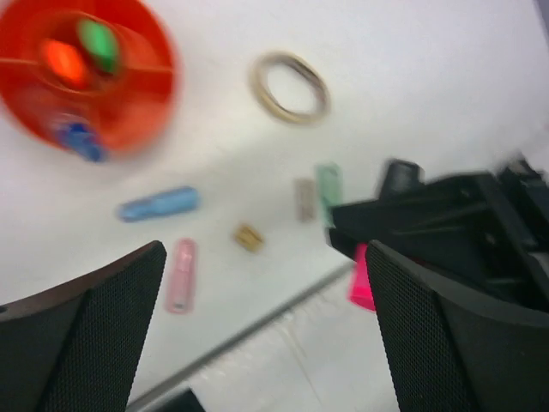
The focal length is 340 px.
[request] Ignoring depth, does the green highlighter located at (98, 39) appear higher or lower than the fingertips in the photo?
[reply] higher
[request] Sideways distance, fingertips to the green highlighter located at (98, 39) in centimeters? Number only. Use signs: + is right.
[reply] -15.3
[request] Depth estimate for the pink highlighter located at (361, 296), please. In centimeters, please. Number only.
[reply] 17.9
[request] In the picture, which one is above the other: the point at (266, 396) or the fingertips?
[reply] the fingertips
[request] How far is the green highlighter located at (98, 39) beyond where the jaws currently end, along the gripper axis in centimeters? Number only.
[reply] 23.1
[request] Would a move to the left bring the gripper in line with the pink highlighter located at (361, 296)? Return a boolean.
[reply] false
